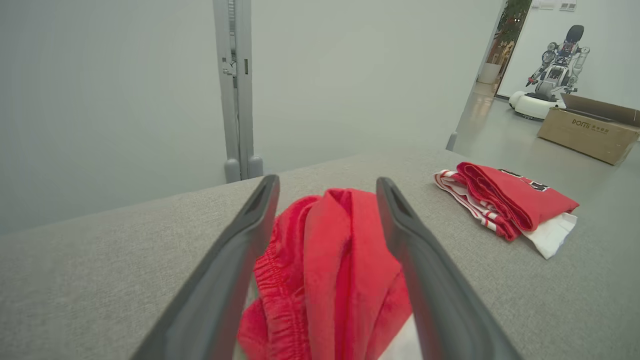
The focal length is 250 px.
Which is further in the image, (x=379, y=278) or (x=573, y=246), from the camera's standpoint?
(x=573, y=246)

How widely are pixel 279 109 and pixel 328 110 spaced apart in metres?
0.161

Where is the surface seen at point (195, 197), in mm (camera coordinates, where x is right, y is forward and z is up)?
(-165, 323, -35)

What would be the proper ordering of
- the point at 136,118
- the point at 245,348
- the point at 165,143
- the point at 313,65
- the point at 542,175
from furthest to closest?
the point at 542,175 → the point at 313,65 → the point at 165,143 → the point at 136,118 → the point at 245,348

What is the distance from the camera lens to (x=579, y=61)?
2634 mm

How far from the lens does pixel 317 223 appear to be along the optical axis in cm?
15.4

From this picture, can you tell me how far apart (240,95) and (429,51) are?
67.5 centimetres

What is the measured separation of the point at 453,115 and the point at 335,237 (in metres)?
1.164

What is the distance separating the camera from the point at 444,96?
39.62 inches

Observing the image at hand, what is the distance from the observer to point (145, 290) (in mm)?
198

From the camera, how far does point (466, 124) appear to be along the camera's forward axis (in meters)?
2.276

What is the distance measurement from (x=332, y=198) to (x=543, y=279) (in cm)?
27.7

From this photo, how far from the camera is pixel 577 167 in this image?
164.7cm

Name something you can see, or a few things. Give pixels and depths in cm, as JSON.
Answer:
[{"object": "red cloth", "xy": [340, 260], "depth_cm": 13.9}, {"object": "grey post", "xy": [242, 100], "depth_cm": 62.4}, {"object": "cardboard box", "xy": [590, 130], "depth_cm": 180.0}]

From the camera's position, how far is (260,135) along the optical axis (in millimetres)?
693

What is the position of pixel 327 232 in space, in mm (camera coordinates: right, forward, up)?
(5, 147, -37)

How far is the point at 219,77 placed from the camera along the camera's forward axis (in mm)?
570

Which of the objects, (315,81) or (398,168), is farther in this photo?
(315,81)
